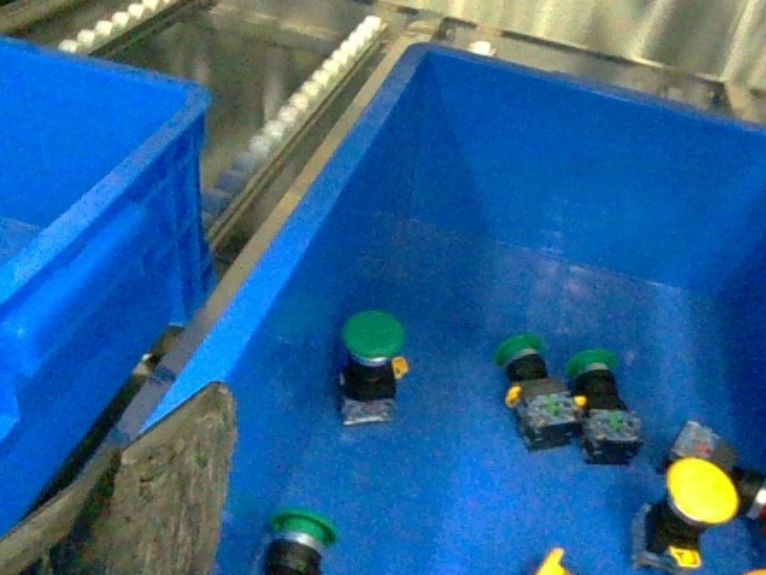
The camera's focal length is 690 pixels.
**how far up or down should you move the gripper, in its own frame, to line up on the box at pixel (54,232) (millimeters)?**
Move 83 mm down.

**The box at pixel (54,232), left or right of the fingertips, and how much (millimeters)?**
Maybe 196 mm to the left.

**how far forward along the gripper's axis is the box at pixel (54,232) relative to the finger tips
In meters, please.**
About 0.211 m, forward only.

